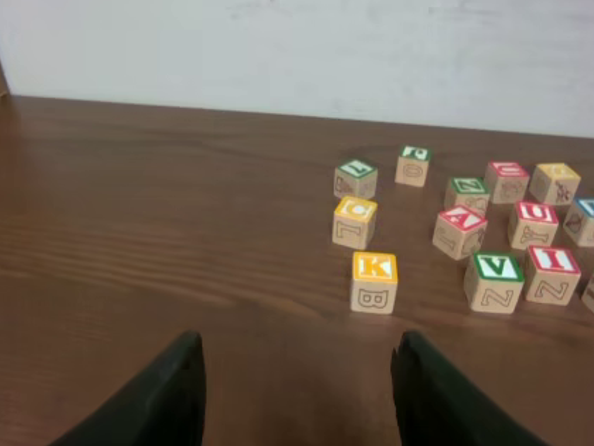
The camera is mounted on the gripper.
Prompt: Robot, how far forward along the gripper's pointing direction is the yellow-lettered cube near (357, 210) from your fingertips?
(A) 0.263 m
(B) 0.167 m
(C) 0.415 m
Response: (A)

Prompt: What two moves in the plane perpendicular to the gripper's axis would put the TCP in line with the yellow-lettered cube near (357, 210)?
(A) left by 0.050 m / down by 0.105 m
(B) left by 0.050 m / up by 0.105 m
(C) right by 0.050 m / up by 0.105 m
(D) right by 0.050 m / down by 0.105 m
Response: (D)

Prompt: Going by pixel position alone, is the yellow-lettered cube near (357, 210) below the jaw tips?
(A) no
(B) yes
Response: (A)

